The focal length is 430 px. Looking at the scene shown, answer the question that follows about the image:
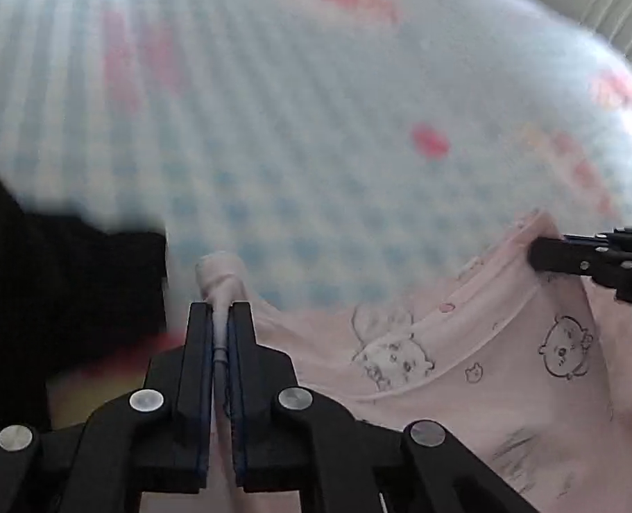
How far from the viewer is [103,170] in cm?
21.6

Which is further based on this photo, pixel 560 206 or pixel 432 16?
pixel 432 16

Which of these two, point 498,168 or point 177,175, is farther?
point 498,168

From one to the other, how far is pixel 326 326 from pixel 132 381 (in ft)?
0.304

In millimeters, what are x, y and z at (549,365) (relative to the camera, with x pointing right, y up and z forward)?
(152, -72, 240)

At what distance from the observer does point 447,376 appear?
20.8cm

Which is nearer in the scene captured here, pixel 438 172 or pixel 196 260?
pixel 196 260

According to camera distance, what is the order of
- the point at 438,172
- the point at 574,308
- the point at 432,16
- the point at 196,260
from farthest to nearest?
1. the point at 432,16
2. the point at 438,172
3. the point at 574,308
4. the point at 196,260

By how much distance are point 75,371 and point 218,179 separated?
0.138 m

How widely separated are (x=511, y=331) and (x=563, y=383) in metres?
0.056

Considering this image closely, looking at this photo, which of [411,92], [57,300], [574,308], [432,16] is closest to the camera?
[57,300]

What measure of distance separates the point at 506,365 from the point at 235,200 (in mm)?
185

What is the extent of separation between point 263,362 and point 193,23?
1.194ft

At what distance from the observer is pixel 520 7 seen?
2.238ft

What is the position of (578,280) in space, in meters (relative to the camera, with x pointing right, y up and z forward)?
(0.171, -0.020, 0.238)

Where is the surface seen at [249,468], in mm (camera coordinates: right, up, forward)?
(-10, -37, 67)

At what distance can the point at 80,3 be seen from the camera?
0.312m

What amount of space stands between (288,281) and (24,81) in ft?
0.767

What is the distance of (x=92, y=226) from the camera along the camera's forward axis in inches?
6.02

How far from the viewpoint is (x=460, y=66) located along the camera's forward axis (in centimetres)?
49.4

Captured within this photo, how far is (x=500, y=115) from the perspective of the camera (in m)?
0.443

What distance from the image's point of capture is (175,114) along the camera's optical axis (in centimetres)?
26.5

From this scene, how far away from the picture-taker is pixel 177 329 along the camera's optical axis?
0.180 metres
